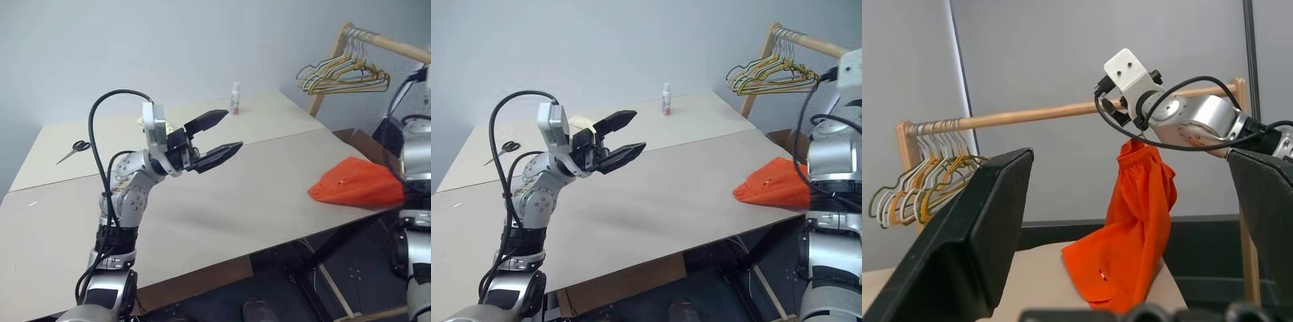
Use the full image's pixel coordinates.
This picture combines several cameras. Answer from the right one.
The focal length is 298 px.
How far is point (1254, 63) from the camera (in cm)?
126.8
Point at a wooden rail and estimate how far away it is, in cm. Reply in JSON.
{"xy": [1035, 114], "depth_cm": 66.6}
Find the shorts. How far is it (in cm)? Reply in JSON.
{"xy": [1136, 224], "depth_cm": 56.6}
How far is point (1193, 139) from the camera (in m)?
0.364
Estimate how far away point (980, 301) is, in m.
0.070
